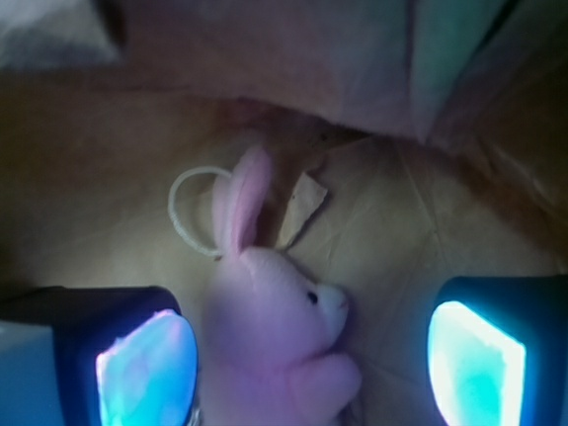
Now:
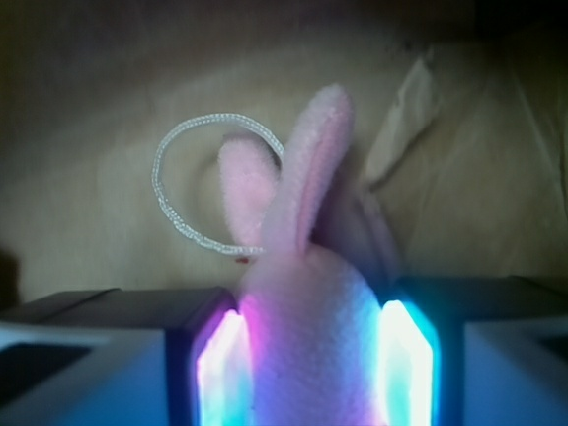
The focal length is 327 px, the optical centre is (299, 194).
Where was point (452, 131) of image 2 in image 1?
[352, 202]
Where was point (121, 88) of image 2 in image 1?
[121, 178]
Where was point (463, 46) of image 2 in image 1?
[360, 140]
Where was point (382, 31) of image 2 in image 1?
[301, 132]
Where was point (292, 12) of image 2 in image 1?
[237, 123]
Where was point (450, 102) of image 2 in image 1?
[350, 181]
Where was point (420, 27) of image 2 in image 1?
[328, 127]
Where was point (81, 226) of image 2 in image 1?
[95, 275]
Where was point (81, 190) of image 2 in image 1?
[95, 249]
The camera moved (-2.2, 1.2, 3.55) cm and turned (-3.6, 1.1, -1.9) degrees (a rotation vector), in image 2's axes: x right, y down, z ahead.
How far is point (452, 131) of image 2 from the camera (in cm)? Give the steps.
Match in image 1: (352, 202)
Lens distortion: small
Without the rotation = (352, 202) rotated by (3.6, -1.1, 1.9) degrees = (346, 183)
Disparity in x = 346 − 452 = -106 px
Pixels from centre = 346 − 299 = 47 px
Depth = (focal length × move right − pixels from centre × move ahead) ÷ disparity = (327 × (-2.2) − 47 × 3.55) ÷ (-106) = (-719.4 − 166.85) ÷ (-106) = -886.25 ÷ (-106) = 8.4 cm
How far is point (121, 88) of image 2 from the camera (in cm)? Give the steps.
Match in image 1: (121, 178)
Lens distortion: too large to triangulate
Depth by eye ≈ 8.2 cm
